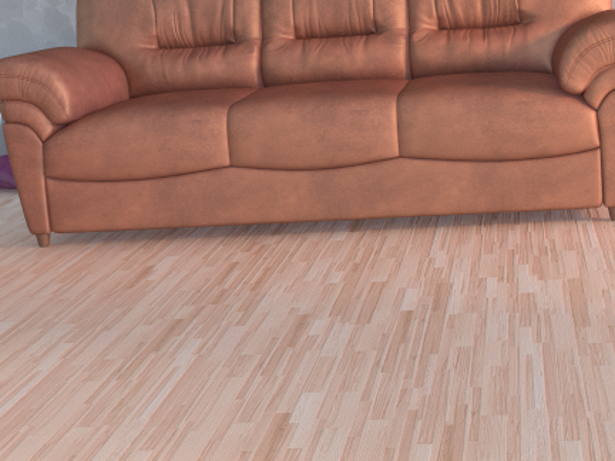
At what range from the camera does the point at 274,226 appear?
14.3ft

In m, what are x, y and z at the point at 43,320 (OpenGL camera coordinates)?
(-0.70, -0.24, -3.42)

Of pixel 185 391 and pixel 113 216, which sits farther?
pixel 113 216

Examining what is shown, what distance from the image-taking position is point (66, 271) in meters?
3.98

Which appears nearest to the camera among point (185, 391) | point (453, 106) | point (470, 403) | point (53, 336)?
point (470, 403)

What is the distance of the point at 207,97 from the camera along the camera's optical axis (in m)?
4.38

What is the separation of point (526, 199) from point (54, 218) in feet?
5.17

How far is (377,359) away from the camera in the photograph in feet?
9.37

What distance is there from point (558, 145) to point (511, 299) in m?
0.89

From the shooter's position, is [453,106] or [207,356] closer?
[207,356]

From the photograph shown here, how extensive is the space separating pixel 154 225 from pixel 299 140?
582 mm

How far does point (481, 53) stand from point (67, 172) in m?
1.53

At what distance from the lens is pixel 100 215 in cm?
427

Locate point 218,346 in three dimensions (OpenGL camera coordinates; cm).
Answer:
(-21, -28, -305)

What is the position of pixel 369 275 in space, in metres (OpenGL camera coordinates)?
(0.18, -0.13, -3.60)

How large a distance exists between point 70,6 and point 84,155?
1.93 meters

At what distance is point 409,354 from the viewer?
2866 mm

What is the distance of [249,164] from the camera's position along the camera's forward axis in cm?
415

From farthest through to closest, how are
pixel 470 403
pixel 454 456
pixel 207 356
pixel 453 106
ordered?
pixel 453 106, pixel 207 356, pixel 470 403, pixel 454 456

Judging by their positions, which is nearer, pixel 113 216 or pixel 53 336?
pixel 53 336

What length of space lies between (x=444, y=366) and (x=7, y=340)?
1.17 m

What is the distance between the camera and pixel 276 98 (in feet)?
13.7

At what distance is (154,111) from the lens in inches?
165
